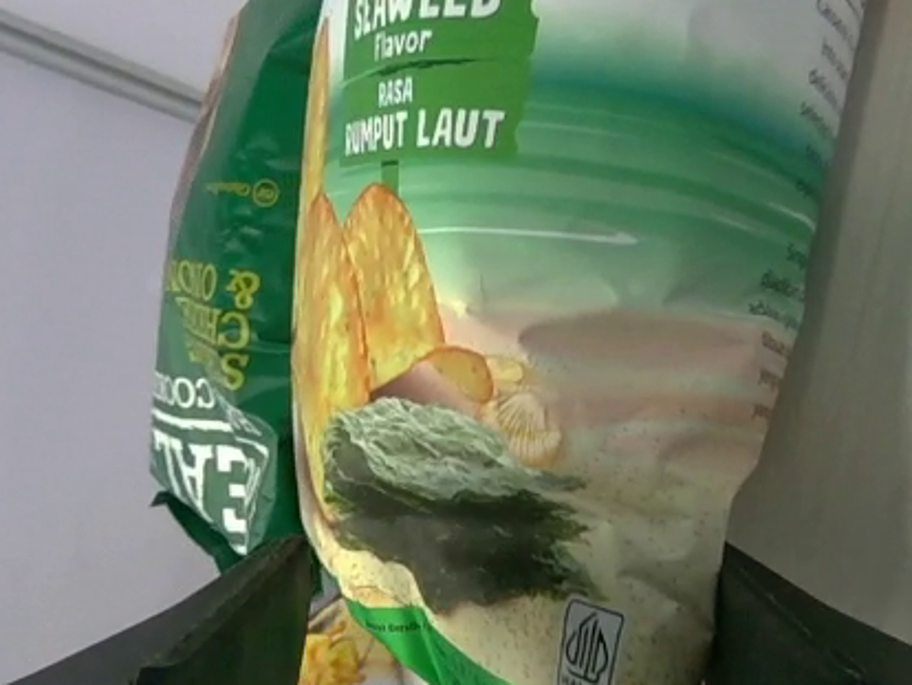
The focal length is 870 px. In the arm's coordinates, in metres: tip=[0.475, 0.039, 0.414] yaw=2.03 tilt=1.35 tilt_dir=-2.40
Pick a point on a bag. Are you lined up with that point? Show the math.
Bag: at (576, 102)
Where the gripper would land if it went straight down: (498, 553)
Offset right in the image ~ 0.053 m
Offset up in the image ~ 0.045 m
Image right, in the arm's axes = (cos(yaw), sin(yaw)) = (cos(2.03), sin(2.03)) = (-0.443, 0.896)
Image up, in the arm's axes = (-sin(yaw), cos(yaw)) = (-0.896, -0.443)
Move = offset right * image right + offset up * image up = 0.053 * (-0.443, 0.896) + 0.045 * (-0.896, -0.443) = (-0.064, 0.028) m
Target = tip + move = (0.475, 0.039) + (-0.064, 0.028) = (0.411, 0.067) m
Distance to move = sqrt((-0.064)**2 + 0.028**2) = 0.070 m
Lined up (within 0.02 m)? 0.070 >= 0.02, so no
